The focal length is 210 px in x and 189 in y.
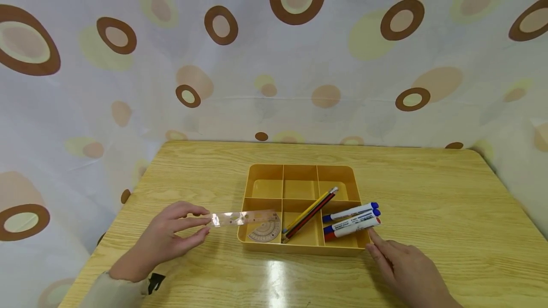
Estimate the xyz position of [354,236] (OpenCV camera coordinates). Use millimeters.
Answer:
(192, 203, 478)

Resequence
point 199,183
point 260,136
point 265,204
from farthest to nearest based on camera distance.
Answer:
point 260,136 → point 199,183 → point 265,204

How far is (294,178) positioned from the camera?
1.920 feet

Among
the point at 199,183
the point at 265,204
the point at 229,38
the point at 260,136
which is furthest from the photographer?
the point at 260,136

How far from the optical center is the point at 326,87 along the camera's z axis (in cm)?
53.7

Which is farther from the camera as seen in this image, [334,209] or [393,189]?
[393,189]

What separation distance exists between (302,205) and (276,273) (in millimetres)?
175

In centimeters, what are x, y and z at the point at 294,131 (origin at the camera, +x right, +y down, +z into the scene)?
(8.1, -8.0, 66.5)

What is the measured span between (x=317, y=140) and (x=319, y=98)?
169 mm

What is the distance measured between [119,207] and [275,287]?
0.46m

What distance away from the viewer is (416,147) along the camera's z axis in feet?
2.16

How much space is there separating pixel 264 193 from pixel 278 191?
3.8cm

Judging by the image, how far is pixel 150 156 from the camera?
0.68 metres

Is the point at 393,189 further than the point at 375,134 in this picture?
No

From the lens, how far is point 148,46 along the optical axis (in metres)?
0.47

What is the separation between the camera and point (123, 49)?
0.45 m

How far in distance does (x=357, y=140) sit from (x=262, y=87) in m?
0.35

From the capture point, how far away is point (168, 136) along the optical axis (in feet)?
2.38

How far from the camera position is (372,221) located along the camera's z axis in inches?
15.74

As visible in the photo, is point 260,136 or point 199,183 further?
point 260,136

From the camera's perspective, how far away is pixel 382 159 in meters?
0.62

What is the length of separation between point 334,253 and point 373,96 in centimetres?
42.9

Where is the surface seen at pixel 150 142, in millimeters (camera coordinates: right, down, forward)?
(-368, -43, 662)
